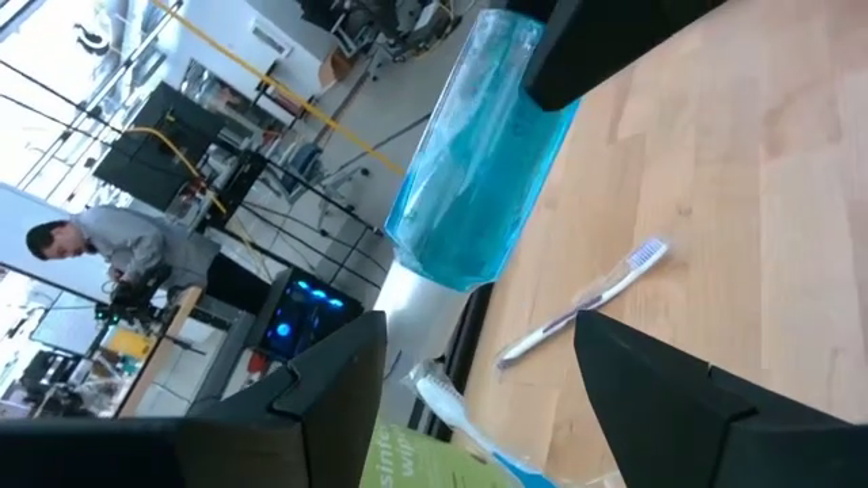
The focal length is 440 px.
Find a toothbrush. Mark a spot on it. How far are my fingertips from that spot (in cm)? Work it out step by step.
Where the fingertips would meet: pixel (478, 325), depth ≈ 11.0 cm
Toothbrush: pixel (646, 255), depth ≈ 35.0 cm
Ahead = object depth - fingertip depth = 35.0 - 11.0 = 24.0 cm
Right of the fingertips ≈ 15.7 cm
Down from the fingertips ≈ -1.3 cm
Total distance = √(ahead² + right² + down²) = √(24.0² + 15.7² + (-1.3)²) = 28.7 cm
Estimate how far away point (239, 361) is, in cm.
242.1
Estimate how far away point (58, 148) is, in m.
3.773
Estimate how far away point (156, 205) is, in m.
2.331
